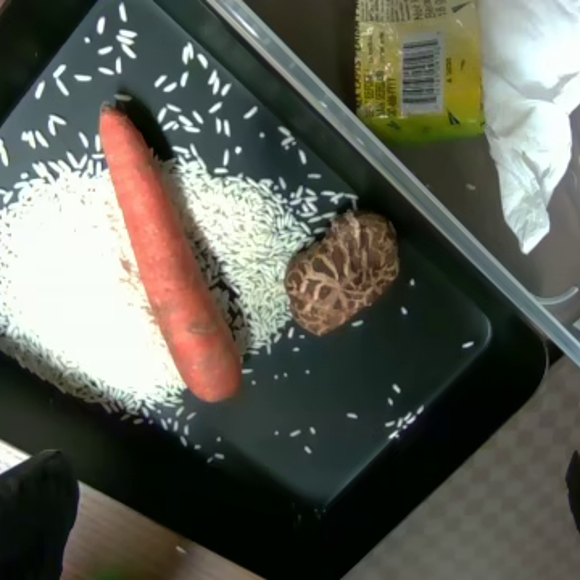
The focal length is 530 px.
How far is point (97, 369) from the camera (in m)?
0.257
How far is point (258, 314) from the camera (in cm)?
26.2
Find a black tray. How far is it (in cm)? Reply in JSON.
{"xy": [290, 509], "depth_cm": 30.9}
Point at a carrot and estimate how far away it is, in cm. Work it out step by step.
Location: (194, 327)
Opposite edges: (100, 114), (224, 398)
Apparent span = √((224 - 100)² + (398 - 114)²) = 310 px
True span ≈ 13.3 cm
Distance = focal length × true span / apparent span = 530 × 13.3 / 310 = 22.7 cm
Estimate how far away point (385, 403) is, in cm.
29.6
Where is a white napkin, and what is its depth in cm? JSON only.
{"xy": [548, 37], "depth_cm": 21.8}
